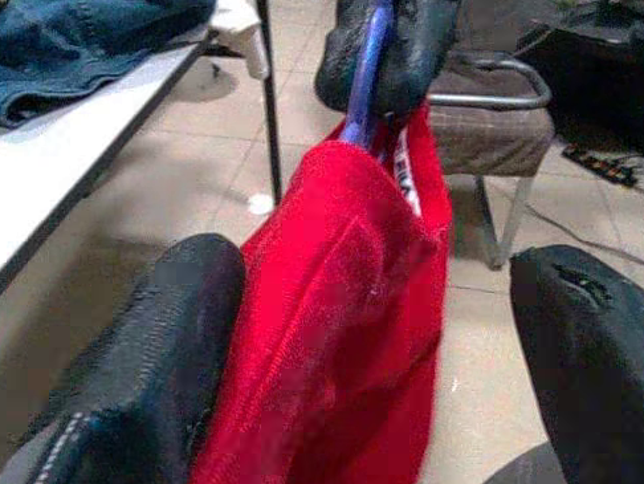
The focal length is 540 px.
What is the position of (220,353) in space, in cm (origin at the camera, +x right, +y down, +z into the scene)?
(-1.4, 1.6, 7.9)

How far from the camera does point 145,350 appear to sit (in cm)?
6.5

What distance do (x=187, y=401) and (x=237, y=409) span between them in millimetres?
10

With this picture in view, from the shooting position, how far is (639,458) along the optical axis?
62 millimetres

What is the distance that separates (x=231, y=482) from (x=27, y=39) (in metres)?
0.552

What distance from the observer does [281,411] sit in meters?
0.083

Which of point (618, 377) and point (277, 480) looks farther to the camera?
point (277, 480)

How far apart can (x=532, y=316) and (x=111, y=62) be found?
568 mm

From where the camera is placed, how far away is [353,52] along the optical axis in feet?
0.449

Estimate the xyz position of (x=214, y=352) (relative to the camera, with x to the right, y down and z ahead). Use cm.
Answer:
(-1.5, 1.5, 7.7)

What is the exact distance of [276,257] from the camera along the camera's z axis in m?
0.093

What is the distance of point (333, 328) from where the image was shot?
0.301 ft

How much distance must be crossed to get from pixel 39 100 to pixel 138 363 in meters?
0.525

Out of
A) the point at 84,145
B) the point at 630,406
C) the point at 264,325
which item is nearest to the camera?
the point at 630,406

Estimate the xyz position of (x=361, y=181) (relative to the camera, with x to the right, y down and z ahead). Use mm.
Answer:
(8, -12, 103)

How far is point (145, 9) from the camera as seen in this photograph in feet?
1.862

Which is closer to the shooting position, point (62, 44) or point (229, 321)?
point (229, 321)

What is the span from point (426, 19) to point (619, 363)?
0.109m

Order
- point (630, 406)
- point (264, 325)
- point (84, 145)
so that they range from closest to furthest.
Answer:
point (630, 406), point (264, 325), point (84, 145)

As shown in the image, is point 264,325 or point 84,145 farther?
point 84,145

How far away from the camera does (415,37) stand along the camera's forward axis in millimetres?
139

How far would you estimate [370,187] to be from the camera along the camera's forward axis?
0.104 metres
